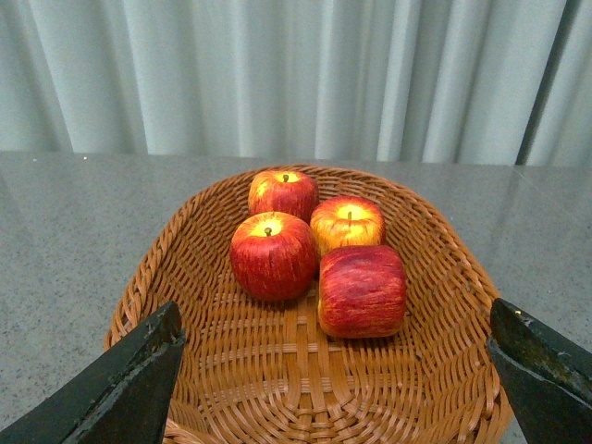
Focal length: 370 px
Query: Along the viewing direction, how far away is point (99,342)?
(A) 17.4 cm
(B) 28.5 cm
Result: (B)
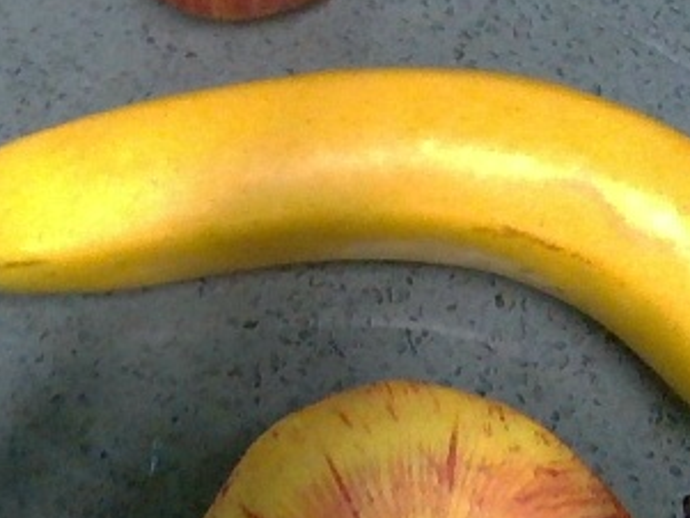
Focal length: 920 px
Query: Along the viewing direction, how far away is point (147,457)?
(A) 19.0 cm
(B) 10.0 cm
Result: (A)
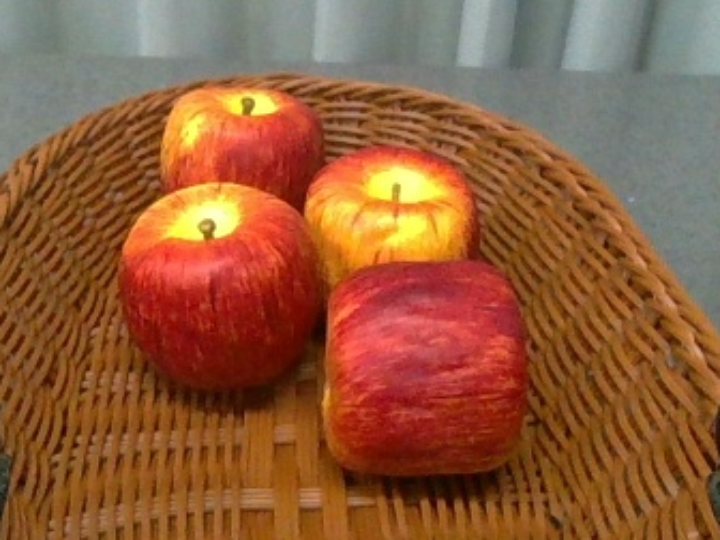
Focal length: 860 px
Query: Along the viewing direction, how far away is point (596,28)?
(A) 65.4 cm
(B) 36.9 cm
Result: (A)
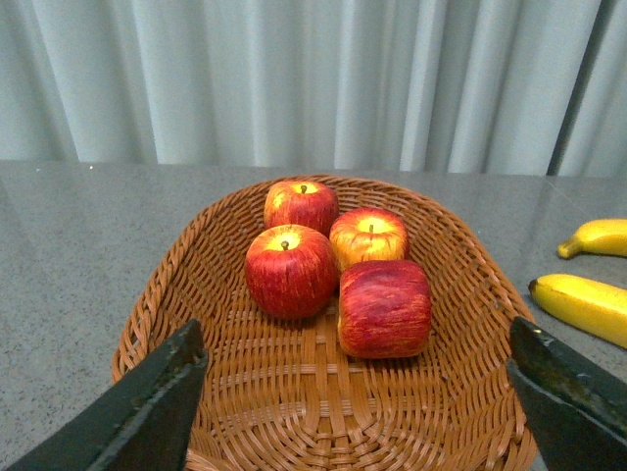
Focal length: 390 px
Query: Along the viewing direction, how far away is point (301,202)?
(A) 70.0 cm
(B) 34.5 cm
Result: (B)
